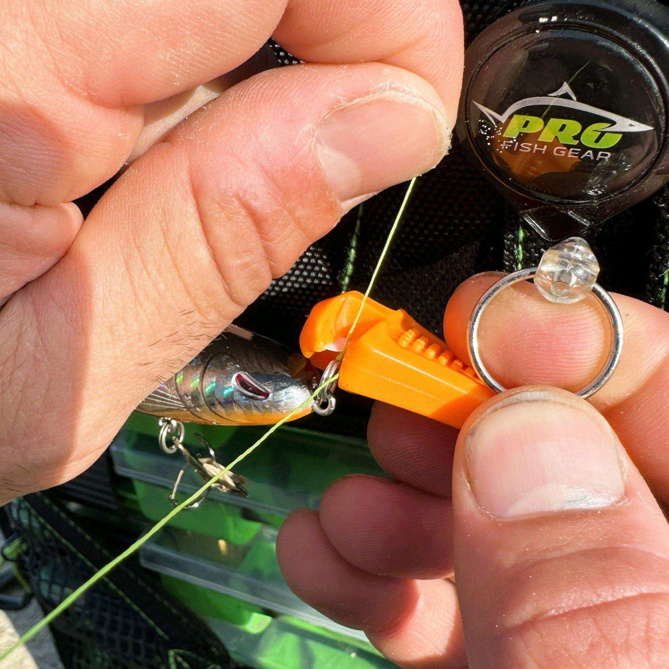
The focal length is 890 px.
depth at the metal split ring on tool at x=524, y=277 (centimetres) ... 11.7
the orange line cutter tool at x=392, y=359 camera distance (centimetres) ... 11.7
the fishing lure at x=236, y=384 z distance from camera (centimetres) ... 13.7
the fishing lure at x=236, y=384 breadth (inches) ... 0.6
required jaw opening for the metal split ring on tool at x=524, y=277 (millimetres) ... 20
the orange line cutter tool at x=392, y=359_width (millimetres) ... 12
